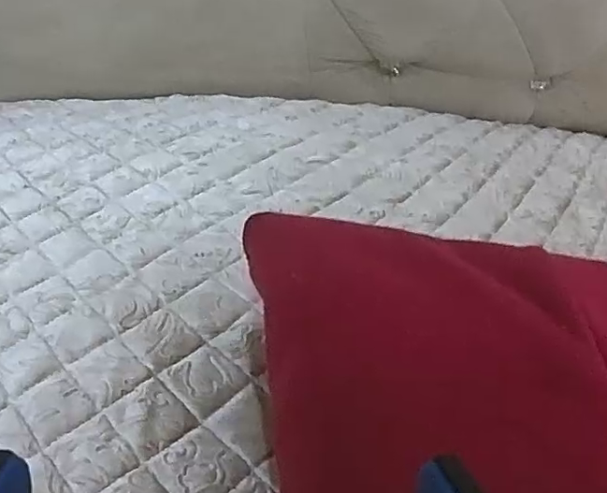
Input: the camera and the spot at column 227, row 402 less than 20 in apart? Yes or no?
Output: yes
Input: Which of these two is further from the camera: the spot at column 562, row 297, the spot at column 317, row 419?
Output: the spot at column 562, row 297
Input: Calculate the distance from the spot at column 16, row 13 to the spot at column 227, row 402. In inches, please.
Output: 18.5 in
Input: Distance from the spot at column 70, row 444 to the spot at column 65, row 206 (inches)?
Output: 7.6 in
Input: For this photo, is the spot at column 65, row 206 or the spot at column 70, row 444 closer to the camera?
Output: the spot at column 70, row 444
